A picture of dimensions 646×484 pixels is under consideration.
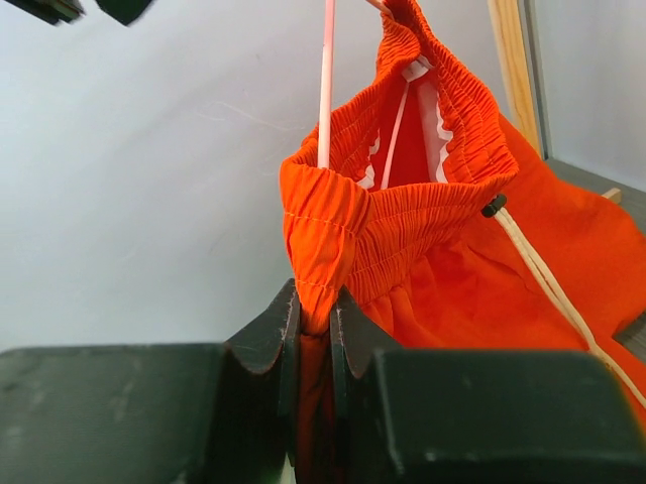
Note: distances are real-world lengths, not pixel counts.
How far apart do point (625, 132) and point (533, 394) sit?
28.66 inches

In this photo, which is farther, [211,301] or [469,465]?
[211,301]

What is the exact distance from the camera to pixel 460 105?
0.263 m

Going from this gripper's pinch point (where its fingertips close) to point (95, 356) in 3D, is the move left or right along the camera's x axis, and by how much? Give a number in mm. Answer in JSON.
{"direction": "left", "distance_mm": 17}

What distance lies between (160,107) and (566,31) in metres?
0.585

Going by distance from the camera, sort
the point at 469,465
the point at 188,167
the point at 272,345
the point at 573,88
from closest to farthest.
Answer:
the point at 469,465 < the point at 272,345 < the point at 188,167 < the point at 573,88

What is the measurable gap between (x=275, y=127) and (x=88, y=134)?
242mm

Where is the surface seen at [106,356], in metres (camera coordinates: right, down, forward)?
(-0.019, 0.010, 0.034)

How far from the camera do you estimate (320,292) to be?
115 millimetres

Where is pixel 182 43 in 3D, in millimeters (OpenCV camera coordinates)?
(-176, -245, 484)

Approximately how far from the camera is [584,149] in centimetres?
67.9

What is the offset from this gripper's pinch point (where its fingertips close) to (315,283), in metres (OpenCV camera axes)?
(0.000, -0.006, -0.034)

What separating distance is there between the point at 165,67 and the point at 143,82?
0.107 feet

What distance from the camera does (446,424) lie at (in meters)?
0.030

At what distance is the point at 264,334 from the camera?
9.0 cm

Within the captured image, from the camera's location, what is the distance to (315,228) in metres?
0.117

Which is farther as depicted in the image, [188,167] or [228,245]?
[228,245]

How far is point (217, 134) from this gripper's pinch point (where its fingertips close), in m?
0.459

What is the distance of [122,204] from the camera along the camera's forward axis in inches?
21.78

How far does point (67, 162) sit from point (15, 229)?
0.393ft

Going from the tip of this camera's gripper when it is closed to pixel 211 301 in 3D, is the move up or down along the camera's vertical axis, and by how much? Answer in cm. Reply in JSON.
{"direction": "down", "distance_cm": 8.6}

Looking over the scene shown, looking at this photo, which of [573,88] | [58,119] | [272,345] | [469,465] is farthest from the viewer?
[573,88]

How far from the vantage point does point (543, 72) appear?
2.144 ft

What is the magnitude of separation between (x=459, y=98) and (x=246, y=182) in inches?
15.59

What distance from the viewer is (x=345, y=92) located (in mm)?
583

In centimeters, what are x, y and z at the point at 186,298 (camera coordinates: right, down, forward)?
(-23.2, 9.7, 66.3)

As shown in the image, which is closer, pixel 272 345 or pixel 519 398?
pixel 519 398
